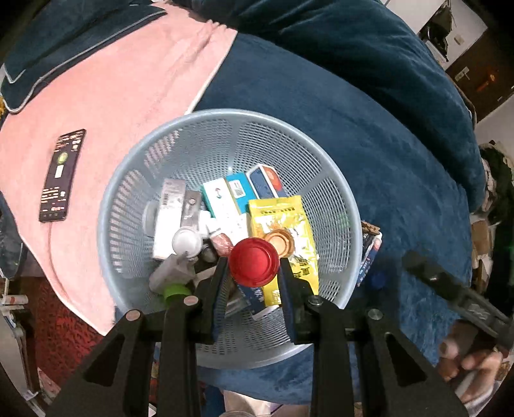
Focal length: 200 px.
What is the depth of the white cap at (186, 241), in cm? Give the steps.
Physical size ≈ 3.0 cm
Edges: (183, 255), (191, 227)
Size in pixels = √((191 - 183)² + (255 - 227)²) = 29 px
Depth = focal length · physical size / size in pixels = 200 · 3.0 / 29 = 20.7 cm
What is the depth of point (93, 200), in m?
0.198
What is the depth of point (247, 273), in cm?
11.2
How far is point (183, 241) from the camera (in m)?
0.189
